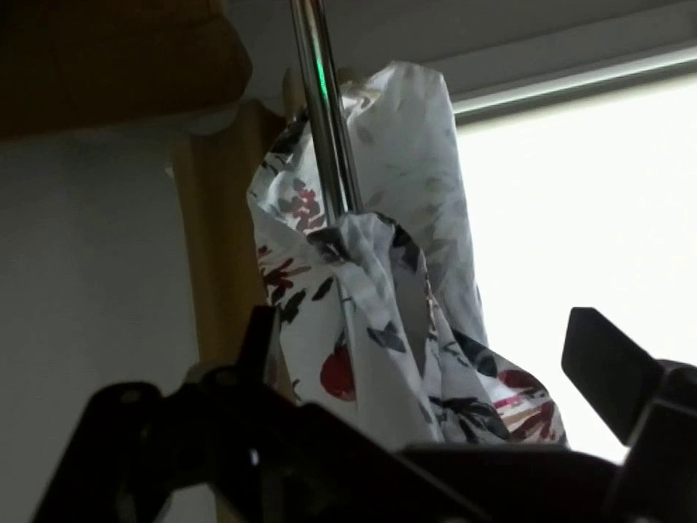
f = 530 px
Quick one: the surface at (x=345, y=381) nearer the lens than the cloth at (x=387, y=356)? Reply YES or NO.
NO
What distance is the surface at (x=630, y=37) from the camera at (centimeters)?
144.2cm
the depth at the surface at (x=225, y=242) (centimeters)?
125.8cm
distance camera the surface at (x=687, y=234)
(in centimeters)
127.8cm
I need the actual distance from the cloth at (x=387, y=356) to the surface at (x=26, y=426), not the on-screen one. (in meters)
1.420m
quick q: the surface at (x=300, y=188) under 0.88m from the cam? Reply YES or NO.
YES
